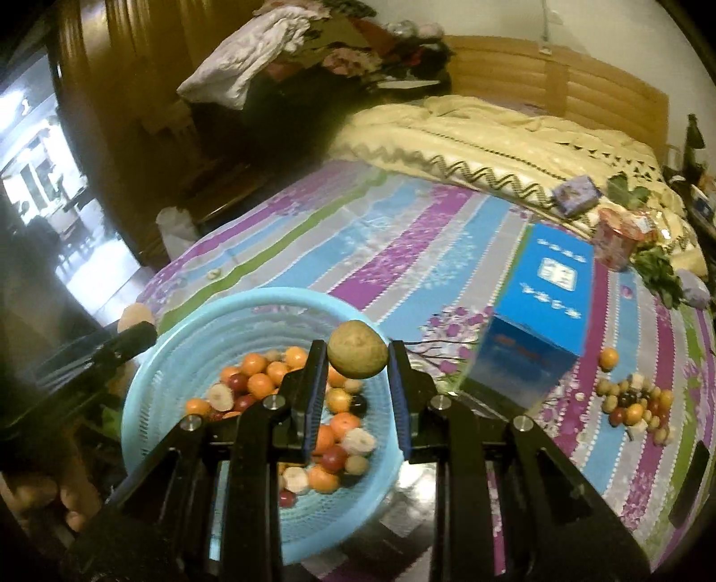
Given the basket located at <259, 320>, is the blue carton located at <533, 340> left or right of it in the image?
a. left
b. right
b
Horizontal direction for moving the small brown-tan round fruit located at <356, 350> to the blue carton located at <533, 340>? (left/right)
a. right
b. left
a
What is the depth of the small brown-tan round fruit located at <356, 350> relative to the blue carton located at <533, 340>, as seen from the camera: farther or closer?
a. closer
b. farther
a
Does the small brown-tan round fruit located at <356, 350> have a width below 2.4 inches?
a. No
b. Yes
b
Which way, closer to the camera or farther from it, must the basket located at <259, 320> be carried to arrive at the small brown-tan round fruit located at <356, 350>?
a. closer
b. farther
a
